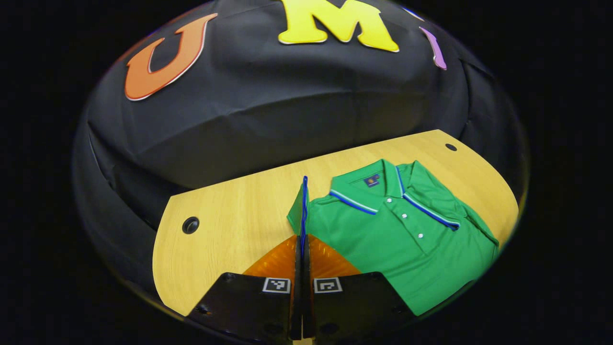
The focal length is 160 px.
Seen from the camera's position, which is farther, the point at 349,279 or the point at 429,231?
the point at 429,231

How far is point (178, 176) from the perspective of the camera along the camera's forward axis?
31.7 centimetres

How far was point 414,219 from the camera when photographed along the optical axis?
0.667 ft

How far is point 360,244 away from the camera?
196mm

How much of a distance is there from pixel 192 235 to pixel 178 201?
16.5 cm

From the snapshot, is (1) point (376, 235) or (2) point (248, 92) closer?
(1) point (376, 235)

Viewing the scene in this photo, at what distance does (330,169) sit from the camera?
0.350m

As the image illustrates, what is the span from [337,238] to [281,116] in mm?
295

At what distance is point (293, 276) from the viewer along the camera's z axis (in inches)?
2.91

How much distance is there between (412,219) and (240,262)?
29.0 centimetres

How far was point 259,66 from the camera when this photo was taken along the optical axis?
0.730 feet

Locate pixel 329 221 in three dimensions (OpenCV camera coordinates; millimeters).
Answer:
(39, 83, 238)

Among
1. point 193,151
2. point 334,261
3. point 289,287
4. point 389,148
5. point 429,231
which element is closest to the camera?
point 289,287

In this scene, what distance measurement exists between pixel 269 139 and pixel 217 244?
0.278 metres

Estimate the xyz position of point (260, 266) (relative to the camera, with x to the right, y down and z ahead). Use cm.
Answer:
(-3.1, 6.9, 8.4)

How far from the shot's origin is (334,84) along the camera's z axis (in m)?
0.287

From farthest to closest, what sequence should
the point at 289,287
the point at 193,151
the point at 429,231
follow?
the point at 193,151 > the point at 429,231 > the point at 289,287

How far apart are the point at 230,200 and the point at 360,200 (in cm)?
26.8

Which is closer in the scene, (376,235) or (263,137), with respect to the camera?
(376,235)

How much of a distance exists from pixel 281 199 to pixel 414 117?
0.523 metres

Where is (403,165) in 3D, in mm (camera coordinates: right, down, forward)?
(240, -32, 318)

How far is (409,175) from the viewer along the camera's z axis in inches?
11.22

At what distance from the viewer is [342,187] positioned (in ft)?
0.949
